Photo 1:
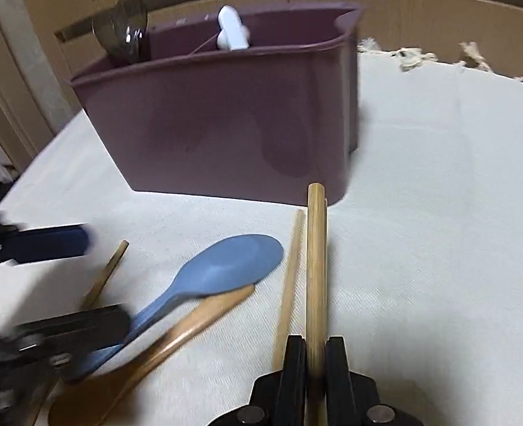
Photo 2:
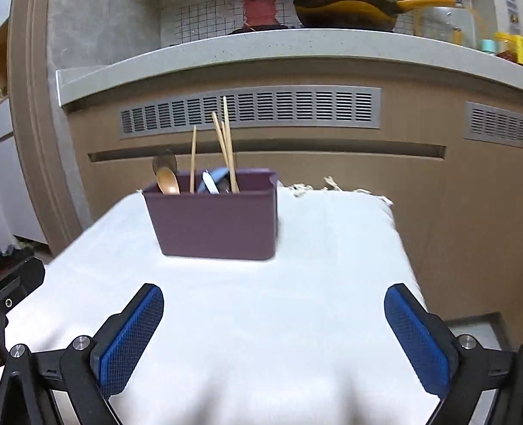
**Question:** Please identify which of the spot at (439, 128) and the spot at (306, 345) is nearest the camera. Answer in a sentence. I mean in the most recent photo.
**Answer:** Of the spot at (439, 128) and the spot at (306, 345), the lower depth value goes to the spot at (306, 345).

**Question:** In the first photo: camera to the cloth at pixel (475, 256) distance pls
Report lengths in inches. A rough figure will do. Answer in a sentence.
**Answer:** The cloth at pixel (475, 256) has a depth from the camera of 6 inches.

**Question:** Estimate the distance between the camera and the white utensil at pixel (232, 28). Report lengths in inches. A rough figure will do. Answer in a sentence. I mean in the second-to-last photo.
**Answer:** From where the picture was taken, the white utensil at pixel (232, 28) is about 8 inches away.

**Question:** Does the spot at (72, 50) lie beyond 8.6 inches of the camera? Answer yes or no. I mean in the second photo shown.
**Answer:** Yes

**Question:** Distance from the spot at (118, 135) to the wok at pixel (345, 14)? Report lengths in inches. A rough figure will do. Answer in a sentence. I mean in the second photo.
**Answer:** The estimated distance from the spot at (118, 135) to the wok at pixel (345, 14) is 25 inches.

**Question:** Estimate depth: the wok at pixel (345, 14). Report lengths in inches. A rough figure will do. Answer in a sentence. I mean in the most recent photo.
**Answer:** The wok at pixel (345, 14) appears at a camera distance of 20 inches.

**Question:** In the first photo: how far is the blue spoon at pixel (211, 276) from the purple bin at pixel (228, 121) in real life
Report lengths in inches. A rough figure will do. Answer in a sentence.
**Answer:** The direct distance between the purple bin at pixel (228, 121) and the blue spoon at pixel (211, 276) works out to 3 inches.

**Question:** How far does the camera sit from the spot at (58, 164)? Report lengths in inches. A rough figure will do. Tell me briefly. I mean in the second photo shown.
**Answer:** The spot at (58, 164) sits 22 inches from the camera.

